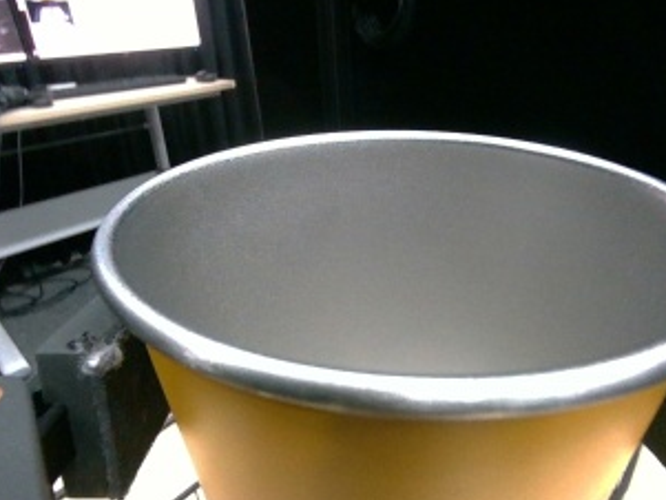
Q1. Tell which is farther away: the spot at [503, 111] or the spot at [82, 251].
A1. I'd go with the spot at [82, 251].

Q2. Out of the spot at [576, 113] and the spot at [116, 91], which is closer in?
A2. The spot at [576, 113] is closest.

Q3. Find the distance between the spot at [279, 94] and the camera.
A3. It's roughly 1.46 meters from the lens.

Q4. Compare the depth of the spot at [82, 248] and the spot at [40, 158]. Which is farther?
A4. The spot at [82, 248], I'd say.

